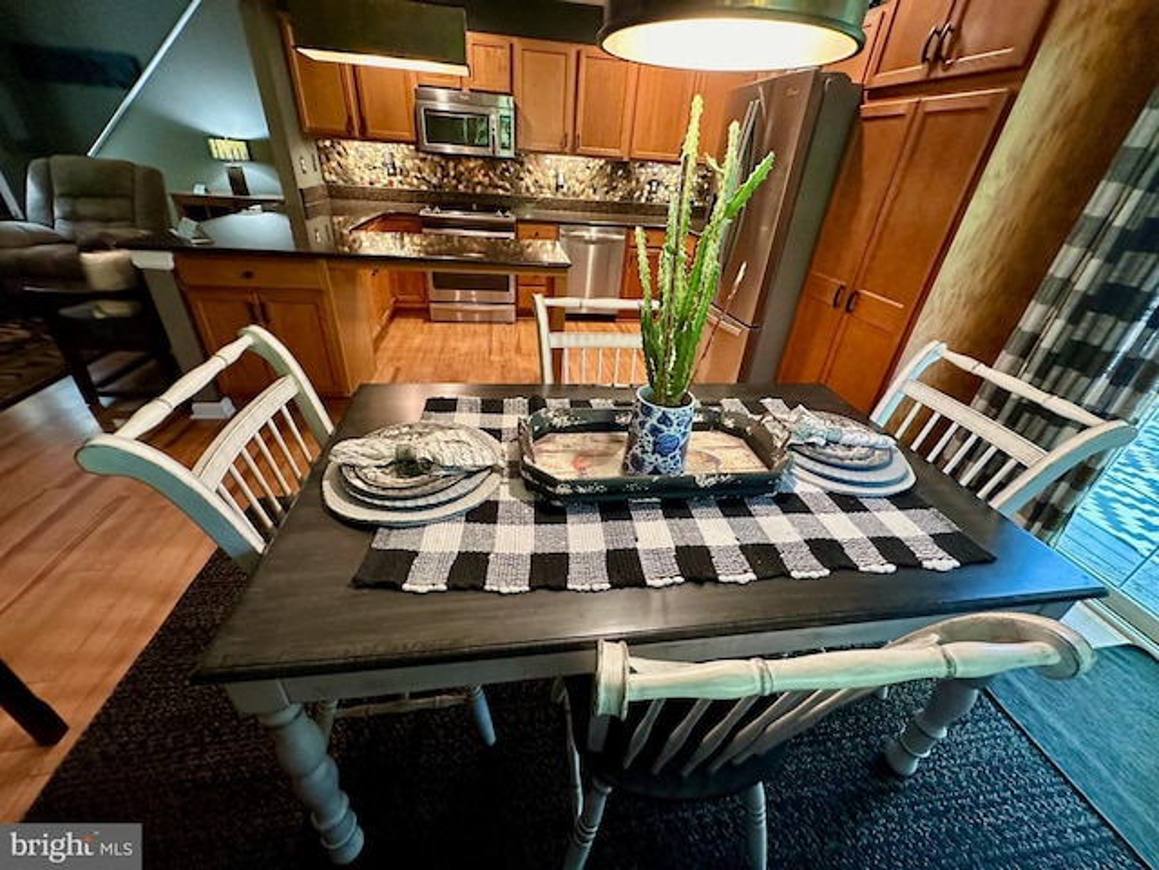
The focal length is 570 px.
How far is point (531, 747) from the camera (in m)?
1.289
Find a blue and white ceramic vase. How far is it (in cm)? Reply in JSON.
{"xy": [658, 435], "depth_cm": 97.7}
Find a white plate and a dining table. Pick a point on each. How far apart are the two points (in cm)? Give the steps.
White plate: at (399, 515), depth ≈ 91.7 cm
Dining table: at (562, 631), depth ≈ 76.5 cm
Gap in the image plane ≈ 29.8 cm
Depth gap = 91.7 − 76.5 = 15.2 cm
Distance = √(gap in the image plane² + depth gap²) = √(29.8² + 15.2²) = 33.5 cm
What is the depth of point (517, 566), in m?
0.850
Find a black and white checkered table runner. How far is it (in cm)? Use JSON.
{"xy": [652, 533], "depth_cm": 92.6}
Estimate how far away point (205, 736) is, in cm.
127.3
